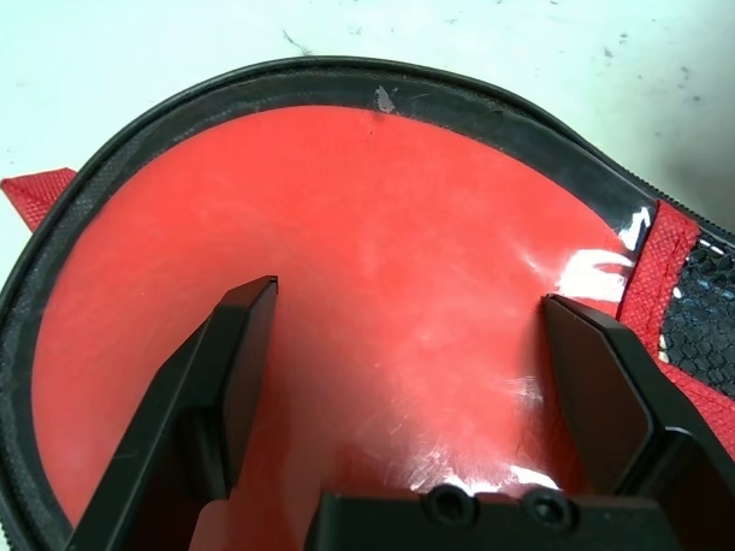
please estimate depth for the spot at x=442, y=428
Report lengths in centimeters.
Approximately 12.0 centimetres.

ok so the spot at x=75, y=418 and the spot at x=161, y=134, which one is further away from the camera in this shot
The spot at x=161, y=134.

Let me know the depth of the spot at x=449, y=424. Report lengths in centimeters.
Approximately 12.0 centimetres.

Calculate the distance from the spot at x=161, y=134 to the spot at x=507, y=34. Report lengths in centimeters.
Approximately 15.4 centimetres.

What's the depth of the spot at x=507, y=34 in this frame (centimeters)?
Approximately 21.1 centimetres.

What's the depth of the spot at x=372, y=345 in this frame (centimeters)?
Approximately 12.7 centimetres.

Find the depth of the spot at x=150, y=366. Report lengths in centimeters.
Approximately 12.5 centimetres.

